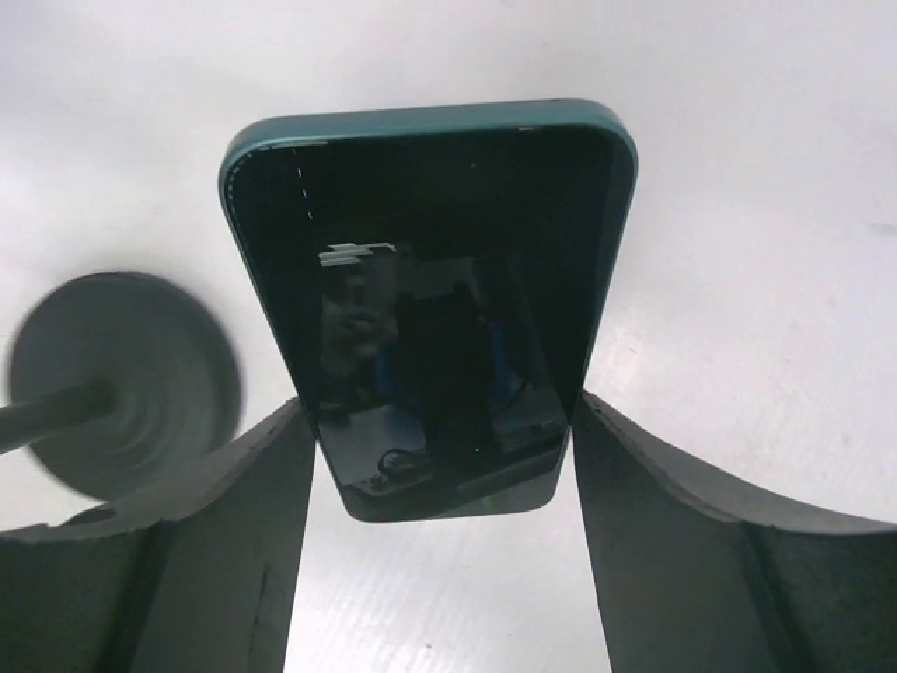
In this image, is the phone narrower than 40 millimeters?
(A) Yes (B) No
B
